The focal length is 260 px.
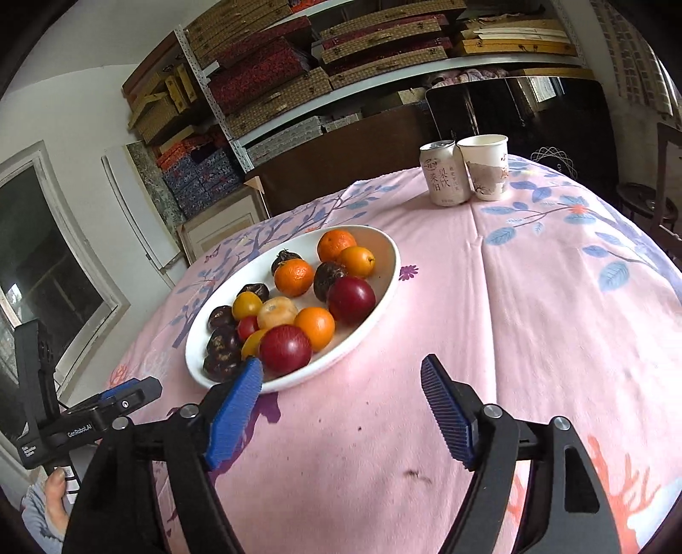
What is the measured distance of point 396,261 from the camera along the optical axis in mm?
225

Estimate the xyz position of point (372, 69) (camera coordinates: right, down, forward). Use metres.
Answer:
(0.122, -0.921, 0.801)

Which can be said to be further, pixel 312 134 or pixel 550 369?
pixel 312 134

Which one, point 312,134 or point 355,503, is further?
point 312,134

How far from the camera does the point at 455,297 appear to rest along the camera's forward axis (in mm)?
209

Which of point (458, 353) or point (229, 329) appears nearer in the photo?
point (458, 353)

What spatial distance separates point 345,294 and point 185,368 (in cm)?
24.5

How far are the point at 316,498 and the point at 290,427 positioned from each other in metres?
0.062

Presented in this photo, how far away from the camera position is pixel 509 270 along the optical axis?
0.653 feet

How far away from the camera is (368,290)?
8.31 inches

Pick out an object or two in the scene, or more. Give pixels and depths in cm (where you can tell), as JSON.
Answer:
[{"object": "red fruit", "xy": [284, 350], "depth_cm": 16.8}, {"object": "white plate", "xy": [383, 294]}, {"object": "can", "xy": [443, 175], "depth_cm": 31.4}, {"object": "fruits", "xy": [290, 307], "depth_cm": 23.6}, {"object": "pink tablecloth", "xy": [533, 323], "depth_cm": 15.1}]

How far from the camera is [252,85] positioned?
818 millimetres

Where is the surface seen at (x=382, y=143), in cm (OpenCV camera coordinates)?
(17.0, -62.6, 98.4)

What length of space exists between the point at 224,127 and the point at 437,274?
1.296 m

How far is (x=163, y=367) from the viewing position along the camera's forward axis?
0.313 metres

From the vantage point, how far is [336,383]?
0.194 metres

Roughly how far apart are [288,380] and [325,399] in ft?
0.122

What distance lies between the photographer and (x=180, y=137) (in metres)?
1.169
